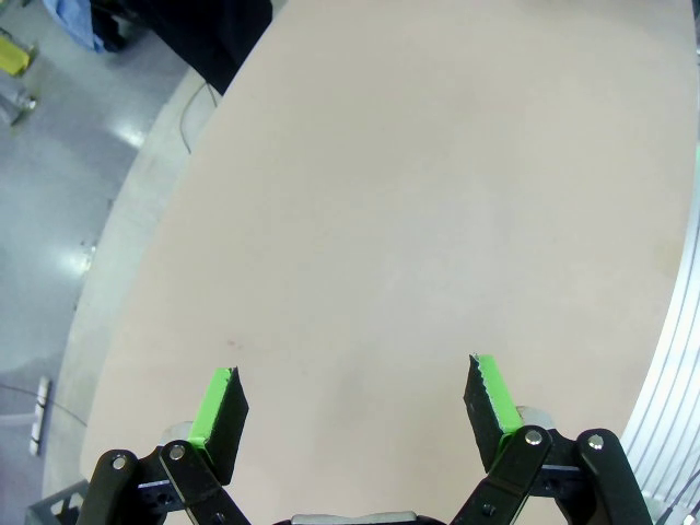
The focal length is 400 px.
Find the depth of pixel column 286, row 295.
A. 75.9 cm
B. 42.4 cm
B. 42.4 cm
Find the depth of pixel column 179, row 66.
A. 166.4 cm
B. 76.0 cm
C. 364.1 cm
A. 166.4 cm
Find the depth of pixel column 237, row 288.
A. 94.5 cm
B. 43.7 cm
B. 43.7 cm
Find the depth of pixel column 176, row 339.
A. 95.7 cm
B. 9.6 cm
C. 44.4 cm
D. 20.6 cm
C. 44.4 cm
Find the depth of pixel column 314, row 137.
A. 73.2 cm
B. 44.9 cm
B. 44.9 cm
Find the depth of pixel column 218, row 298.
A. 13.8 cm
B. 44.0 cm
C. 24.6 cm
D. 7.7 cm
B. 44.0 cm
